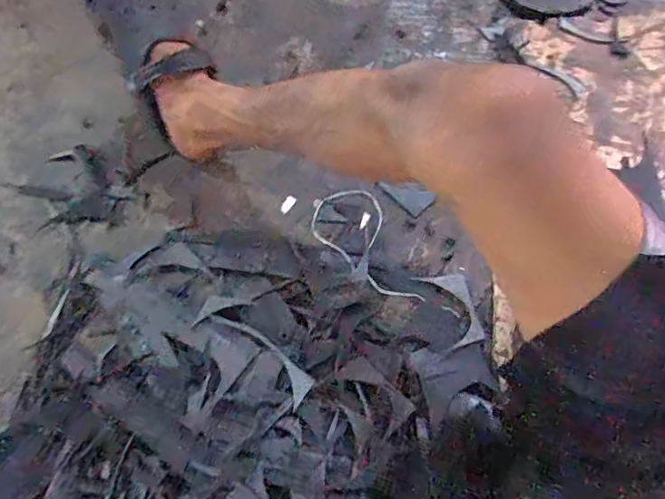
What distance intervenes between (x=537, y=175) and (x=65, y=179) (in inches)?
24.45

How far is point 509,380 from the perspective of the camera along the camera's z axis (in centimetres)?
56.8

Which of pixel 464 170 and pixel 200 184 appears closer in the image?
pixel 464 170

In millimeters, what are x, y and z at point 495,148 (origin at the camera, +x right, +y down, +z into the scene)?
(114, -71, 357)

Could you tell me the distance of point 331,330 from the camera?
0.62 meters

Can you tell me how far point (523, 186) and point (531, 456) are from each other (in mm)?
300

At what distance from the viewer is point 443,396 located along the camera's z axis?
0.58 metres

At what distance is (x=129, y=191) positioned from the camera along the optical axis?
711 mm

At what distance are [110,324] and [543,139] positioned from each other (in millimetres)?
548

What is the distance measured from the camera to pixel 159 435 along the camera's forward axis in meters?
0.61

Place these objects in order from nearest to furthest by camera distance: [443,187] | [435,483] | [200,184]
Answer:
[443,187], [435,483], [200,184]

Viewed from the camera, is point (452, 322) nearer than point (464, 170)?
No

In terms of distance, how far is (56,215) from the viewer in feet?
2.34

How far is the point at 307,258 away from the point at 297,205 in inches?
2.96

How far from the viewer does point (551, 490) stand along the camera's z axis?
474 millimetres

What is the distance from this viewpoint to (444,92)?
0.36 metres

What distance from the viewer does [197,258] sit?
2.210ft

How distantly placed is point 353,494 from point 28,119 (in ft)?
2.15

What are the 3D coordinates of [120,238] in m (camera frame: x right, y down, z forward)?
(-0.272, -0.015, 0.694)

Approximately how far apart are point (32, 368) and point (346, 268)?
398 millimetres

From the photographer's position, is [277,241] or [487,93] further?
[277,241]

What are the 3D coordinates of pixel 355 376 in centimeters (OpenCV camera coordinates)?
(2.7, 14.7, 60.3)

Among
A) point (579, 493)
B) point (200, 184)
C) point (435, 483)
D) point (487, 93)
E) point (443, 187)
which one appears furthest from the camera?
point (200, 184)
